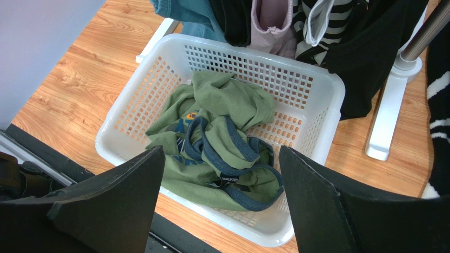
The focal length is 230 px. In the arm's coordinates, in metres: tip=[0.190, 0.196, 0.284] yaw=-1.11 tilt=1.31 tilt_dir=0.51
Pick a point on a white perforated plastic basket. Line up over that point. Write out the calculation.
White perforated plastic basket: pixel (316, 95)
Spot straight below the gripper: (253, 194)
Offset right in the image ≈ 0.114 m
Offset up in the image ≈ 0.150 m
Image right, in the arm's axes = (cos(yaw), sin(yaw)) = (cos(-1.11), sin(-1.11)) = (0.445, -0.896)
Image up, in the arm's axes = (-sin(yaw), cos(yaw)) = (0.896, 0.445)
Move = offset right × image right + offset up × image up = 0.114 × (0.445, -0.896) + 0.150 × (0.896, 0.445) = (0.185, -0.035) m
Goal = tip + move = (0.190, 0.196) + (0.185, -0.035) = (0.375, 0.161) m
Distance to move = √(0.185² + (-0.035)²) = 0.188 m
Lined up before moving (within 0.02 m)? 0.188 ≥ 0.02, so no
